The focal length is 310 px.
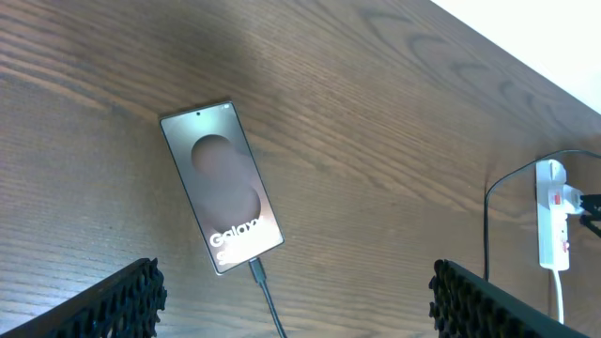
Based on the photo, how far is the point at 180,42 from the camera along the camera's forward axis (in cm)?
31.8

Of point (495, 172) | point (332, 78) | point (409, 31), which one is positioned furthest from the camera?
point (495, 172)

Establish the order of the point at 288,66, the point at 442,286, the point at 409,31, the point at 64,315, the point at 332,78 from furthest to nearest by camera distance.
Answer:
the point at 409,31, the point at 332,78, the point at 288,66, the point at 442,286, the point at 64,315

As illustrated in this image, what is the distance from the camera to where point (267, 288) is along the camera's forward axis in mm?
321

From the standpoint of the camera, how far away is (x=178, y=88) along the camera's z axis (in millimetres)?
310

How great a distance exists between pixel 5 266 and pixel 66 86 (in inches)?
5.99

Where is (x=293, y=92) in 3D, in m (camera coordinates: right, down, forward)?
(-0.013, -0.094, 0.373)

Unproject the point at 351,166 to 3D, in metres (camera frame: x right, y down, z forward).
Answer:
(0.062, -0.004, 0.396)

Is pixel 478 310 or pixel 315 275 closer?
pixel 478 310

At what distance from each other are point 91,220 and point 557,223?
0.72 metres

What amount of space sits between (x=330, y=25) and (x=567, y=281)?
67.1 cm

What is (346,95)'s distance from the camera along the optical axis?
0.41m

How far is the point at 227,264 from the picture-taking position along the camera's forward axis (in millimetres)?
302

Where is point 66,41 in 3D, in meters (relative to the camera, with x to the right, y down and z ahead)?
(-0.214, -0.115, 0.271)

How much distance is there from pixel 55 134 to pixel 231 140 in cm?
14.9

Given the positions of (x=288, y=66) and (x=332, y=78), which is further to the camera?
(x=332, y=78)

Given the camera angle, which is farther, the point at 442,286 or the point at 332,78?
the point at 332,78

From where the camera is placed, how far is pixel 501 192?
1.781 feet

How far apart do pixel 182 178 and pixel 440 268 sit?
0.26m

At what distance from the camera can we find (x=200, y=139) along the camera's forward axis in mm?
306

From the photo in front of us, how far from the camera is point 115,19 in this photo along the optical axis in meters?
0.29

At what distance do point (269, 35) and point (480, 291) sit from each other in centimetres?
36.2

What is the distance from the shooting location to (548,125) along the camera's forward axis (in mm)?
661
